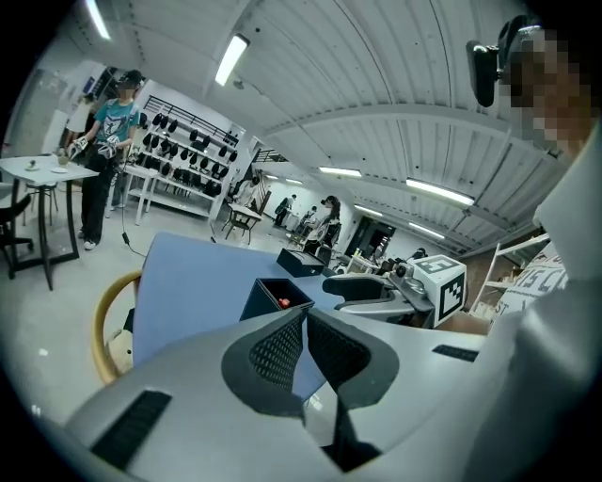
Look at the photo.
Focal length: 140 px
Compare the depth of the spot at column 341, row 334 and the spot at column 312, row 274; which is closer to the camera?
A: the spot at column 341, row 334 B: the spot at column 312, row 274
A
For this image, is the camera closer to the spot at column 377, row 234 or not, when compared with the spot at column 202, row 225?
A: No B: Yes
A
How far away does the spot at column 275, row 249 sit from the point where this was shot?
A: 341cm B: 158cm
A
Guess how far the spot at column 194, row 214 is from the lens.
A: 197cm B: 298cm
B
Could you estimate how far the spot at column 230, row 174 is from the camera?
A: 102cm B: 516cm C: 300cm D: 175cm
C
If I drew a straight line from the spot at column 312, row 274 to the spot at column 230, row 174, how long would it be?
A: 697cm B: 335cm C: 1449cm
B
